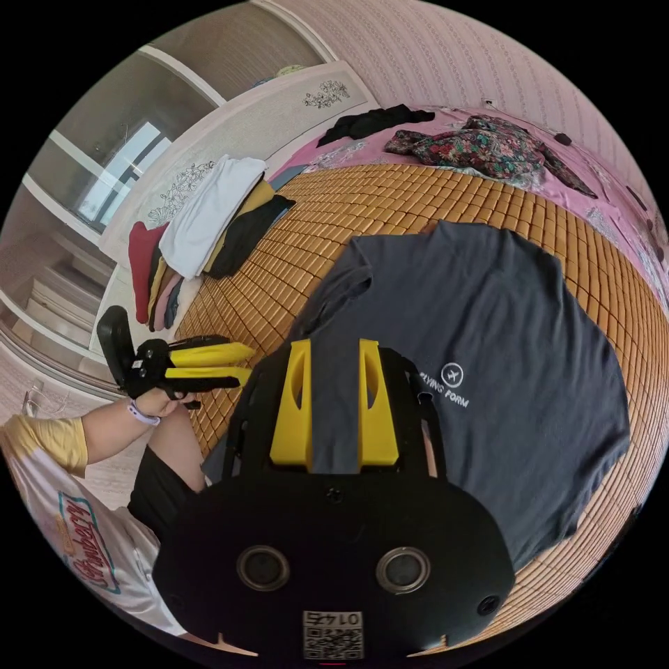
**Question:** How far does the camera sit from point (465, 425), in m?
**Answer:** 0.155 metres from the camera.

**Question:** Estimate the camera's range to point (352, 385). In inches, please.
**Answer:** I'd say 8.7 inches.

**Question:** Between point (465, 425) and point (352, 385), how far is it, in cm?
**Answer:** They're about 12.9 centimetres apart.

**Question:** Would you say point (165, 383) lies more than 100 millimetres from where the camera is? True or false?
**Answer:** true

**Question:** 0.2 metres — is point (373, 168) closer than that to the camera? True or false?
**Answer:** false

